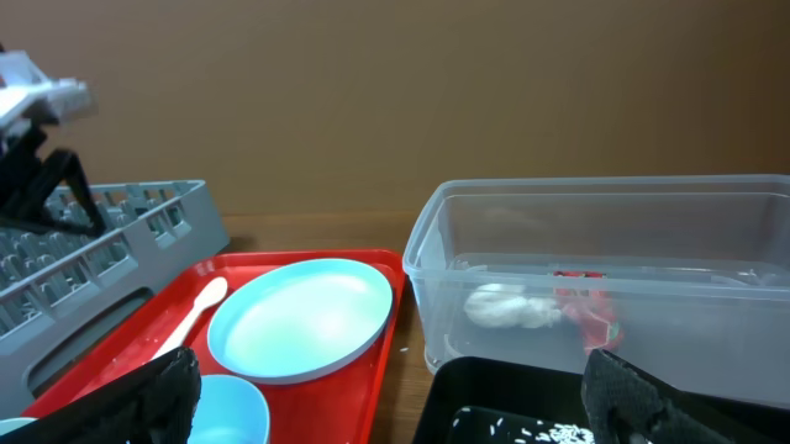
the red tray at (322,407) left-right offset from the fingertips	5.4 cm to the left
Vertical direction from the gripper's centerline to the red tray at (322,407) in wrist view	Down
